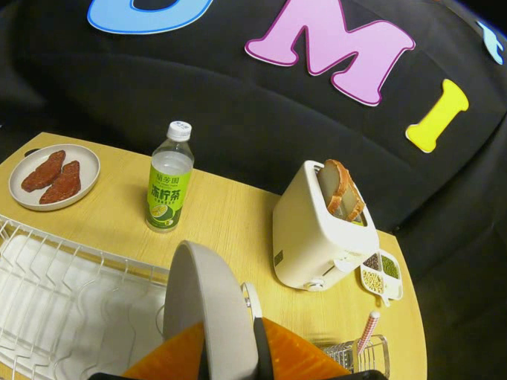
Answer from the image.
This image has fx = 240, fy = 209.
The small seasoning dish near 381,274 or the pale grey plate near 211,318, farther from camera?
small seasoning dish
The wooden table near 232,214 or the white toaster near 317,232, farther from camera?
wooden table
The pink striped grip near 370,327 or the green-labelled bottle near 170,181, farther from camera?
green-labelled bottle
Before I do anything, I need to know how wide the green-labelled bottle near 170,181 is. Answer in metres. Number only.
0.059
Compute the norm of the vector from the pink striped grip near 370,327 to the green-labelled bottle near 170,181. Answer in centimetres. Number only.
34.8
